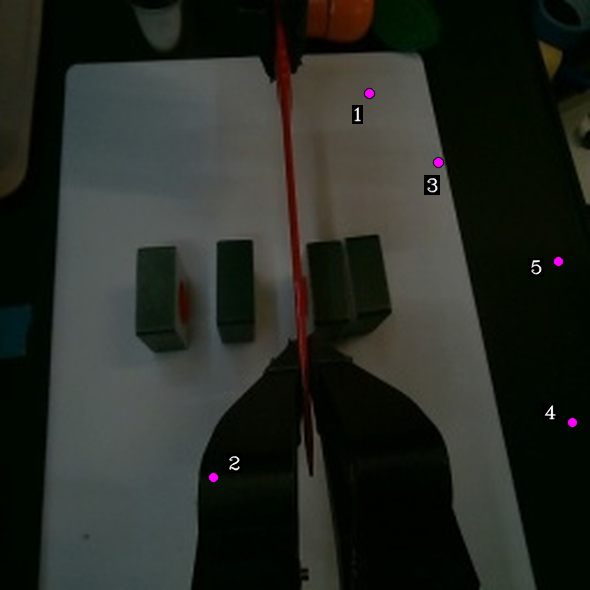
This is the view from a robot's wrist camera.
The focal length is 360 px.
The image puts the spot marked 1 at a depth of 27.0 centimeters.
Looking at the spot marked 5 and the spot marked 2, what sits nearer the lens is the spot marked 2.
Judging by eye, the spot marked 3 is 25.7 centimeters from the camera.
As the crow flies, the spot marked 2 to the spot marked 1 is 25.6 centimeters.
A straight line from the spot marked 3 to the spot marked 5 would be 9.5 centimeters long.
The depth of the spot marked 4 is 21.0 centimeters.
